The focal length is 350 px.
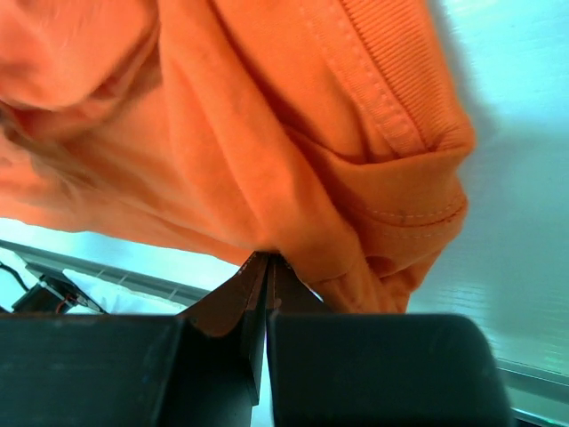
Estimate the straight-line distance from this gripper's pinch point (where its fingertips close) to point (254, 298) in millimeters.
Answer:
58

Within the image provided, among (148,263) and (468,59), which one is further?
(148,263)

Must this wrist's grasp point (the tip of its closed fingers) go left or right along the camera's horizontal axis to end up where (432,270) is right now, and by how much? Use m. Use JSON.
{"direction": "right", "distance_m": 0.060}

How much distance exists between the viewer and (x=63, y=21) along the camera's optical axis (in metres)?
0.121

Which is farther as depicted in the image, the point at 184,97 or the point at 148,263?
the point at 148,263

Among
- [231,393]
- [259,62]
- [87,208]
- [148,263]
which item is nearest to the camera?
[231,393]

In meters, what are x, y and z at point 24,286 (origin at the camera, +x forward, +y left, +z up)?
(0.762, 0.577, -0.149)

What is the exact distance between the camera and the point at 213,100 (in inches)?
3.89

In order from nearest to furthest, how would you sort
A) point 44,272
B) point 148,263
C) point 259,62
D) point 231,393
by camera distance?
point 231,393 → point 259,62 → point 148,263 → point 44,272

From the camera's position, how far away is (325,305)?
88 millimetres

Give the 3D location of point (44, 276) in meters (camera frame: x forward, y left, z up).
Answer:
(0.546, 0.381, -0.091)

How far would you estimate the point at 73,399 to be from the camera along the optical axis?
0.098 ft

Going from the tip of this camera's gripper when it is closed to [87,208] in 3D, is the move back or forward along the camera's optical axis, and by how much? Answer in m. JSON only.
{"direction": "forward", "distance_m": 0.088}

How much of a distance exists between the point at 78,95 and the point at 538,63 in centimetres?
15.7

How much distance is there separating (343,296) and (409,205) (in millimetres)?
32

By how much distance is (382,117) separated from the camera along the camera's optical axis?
0.087 m

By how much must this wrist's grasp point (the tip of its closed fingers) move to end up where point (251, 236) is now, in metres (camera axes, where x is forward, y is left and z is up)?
(-0.028, 0.005, 0.011)

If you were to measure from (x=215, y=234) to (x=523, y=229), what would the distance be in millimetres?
120

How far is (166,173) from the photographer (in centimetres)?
15.9

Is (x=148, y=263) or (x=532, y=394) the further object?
(x=148, y=263)

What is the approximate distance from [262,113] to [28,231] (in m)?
0.453

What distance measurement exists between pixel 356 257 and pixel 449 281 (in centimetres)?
4.9

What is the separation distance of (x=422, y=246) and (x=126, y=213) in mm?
184

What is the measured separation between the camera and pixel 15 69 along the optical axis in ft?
0.501

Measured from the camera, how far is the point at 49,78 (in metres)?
0.147

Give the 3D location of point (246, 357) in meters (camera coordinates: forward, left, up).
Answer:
(0.082, 0.009, -0.033)

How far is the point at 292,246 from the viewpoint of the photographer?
3.90 inches
